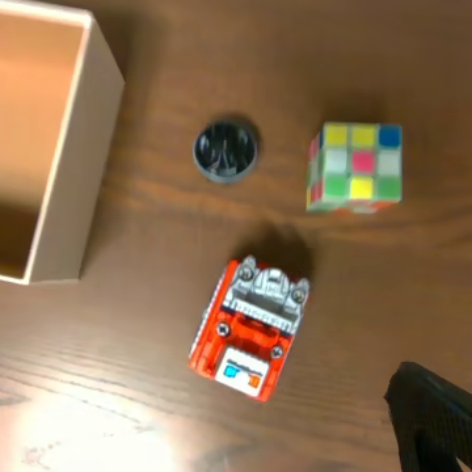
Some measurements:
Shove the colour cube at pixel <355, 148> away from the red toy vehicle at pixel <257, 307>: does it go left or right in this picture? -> Right.
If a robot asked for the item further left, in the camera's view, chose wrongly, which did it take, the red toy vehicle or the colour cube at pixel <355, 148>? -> The colour cube.
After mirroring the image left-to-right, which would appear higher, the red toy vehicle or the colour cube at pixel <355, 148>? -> The colour cube.
